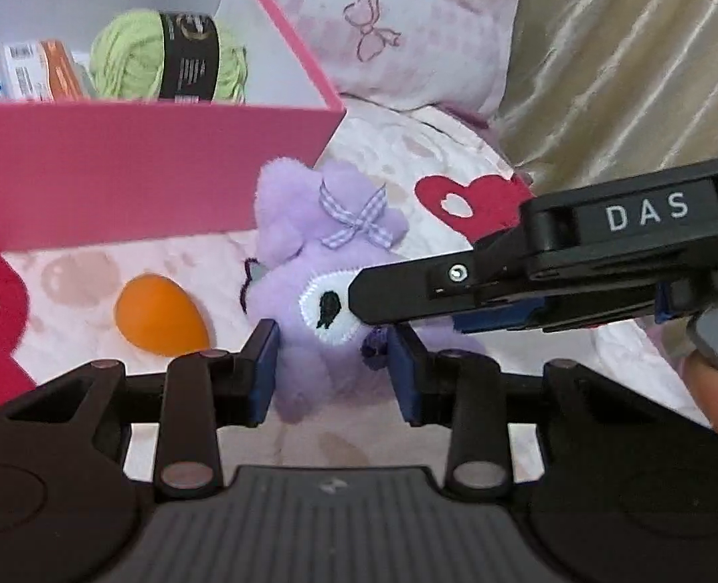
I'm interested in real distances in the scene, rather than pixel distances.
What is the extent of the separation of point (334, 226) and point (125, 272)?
0.516 feet

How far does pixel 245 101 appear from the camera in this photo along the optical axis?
35.8 cm

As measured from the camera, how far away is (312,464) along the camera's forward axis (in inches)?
9.87

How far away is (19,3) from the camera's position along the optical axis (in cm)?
26.4

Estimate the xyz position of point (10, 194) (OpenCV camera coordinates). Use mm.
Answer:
(-169, -41, 197)

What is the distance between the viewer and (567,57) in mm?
788

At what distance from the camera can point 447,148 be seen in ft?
1.729

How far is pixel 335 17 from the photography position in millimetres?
421

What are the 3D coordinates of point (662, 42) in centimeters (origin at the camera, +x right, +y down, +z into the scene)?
(52.0, -39.1, 64.7)

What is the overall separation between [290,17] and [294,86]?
0.487ft

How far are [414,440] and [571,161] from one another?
2.313 ft

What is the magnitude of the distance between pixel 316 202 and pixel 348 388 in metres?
0.065

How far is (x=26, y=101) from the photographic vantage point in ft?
0.527

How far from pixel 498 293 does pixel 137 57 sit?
284 millimetres

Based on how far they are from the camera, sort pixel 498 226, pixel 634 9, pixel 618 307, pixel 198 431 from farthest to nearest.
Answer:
pixel 634 9 → pixel 498 226 → pixel 618 307 → pixel 198 431

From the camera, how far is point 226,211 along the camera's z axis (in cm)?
30.1

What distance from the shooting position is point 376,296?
14.6cm

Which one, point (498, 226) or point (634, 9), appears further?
point (634, 9)

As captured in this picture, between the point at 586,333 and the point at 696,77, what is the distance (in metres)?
0.508

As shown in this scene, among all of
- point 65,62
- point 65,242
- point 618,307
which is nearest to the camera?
point 618,307

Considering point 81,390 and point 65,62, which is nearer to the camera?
point 81,390

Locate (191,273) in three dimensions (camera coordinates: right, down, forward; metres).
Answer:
(-0.101, -0.010, 0.291)

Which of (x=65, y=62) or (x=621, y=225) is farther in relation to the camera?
(x=65, y=62)
